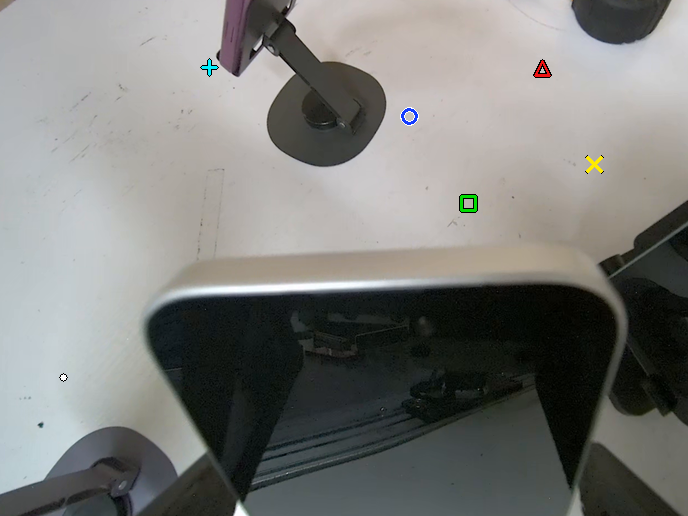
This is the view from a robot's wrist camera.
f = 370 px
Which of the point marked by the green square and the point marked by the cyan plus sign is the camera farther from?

I think the point marked by the cyan plus sign.

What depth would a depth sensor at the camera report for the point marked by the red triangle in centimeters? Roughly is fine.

It's about 25 cm away.

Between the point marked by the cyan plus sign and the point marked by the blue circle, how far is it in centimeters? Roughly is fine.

Best guess: 17 cm.

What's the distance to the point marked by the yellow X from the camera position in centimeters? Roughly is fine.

I'd say 21 cm.

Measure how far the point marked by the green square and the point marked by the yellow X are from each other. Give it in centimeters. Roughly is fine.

About 9 cm, straight-line.

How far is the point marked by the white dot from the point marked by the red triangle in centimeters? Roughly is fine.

That's roughly 36 cm.

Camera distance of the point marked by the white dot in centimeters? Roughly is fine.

Around 26 cm.

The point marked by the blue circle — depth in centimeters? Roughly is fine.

26 cm from the camera.

